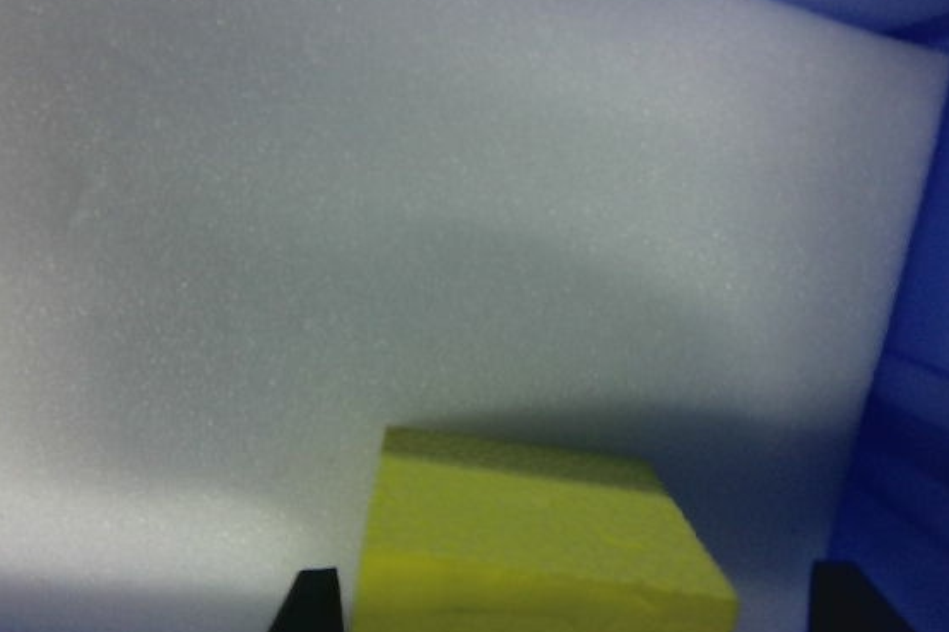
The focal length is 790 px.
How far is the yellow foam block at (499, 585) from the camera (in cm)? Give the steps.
Real size ≈ 6.3 cm
Opposite edges: (360, 569), (734, 614)
Size in the image = √((734 − 360)² + (614 − 569)²) = 377 px
Depth = focal length × real size / size in the image = 790 × 6.3 / 377 = 13.2 cm
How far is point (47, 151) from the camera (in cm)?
16.2
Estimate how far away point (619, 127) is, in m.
0.172
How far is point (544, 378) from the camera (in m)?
0.180
